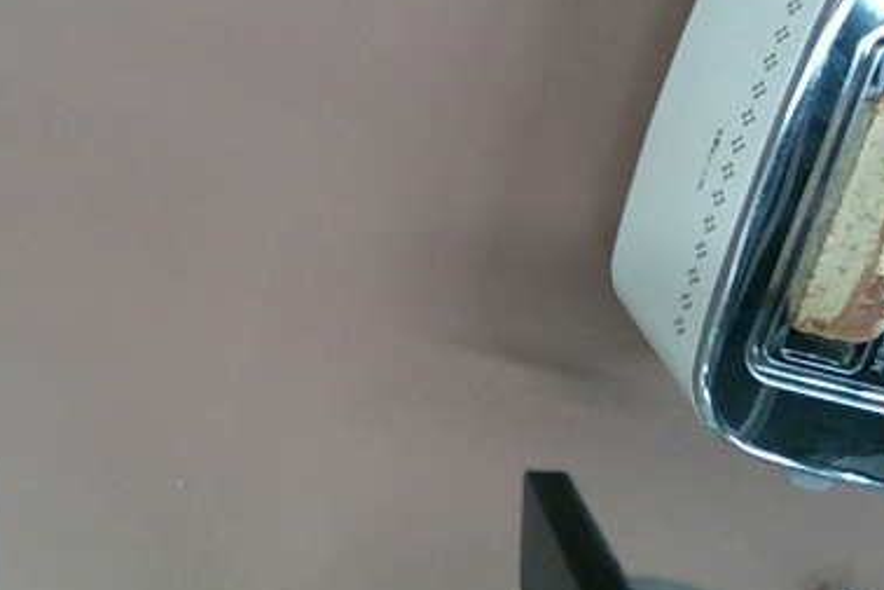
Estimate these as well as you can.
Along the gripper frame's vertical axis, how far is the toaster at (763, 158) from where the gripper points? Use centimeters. Go 3.4cm up.
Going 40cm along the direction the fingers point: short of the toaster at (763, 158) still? No.
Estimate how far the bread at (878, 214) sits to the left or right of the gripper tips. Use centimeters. Something like 22.9cm right.
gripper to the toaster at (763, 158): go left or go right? Right for the toaster at (763, 158).
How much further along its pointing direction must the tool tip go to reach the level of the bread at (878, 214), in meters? That'd be 0.188m.
